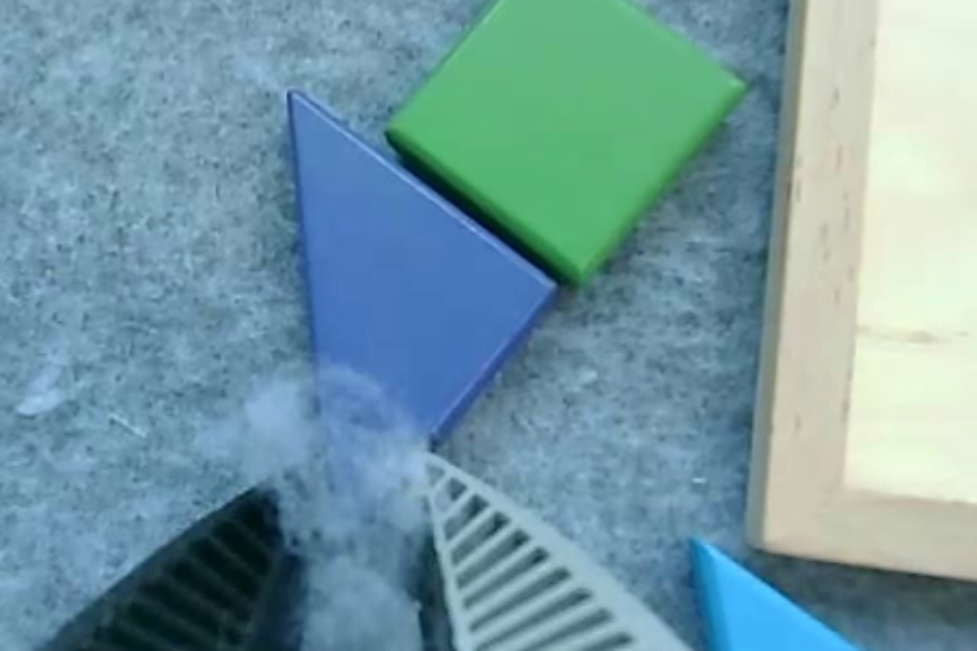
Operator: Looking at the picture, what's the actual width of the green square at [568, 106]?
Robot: about 3.3 centimetres
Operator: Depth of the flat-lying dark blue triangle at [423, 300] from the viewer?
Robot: about 12.7 centimetres
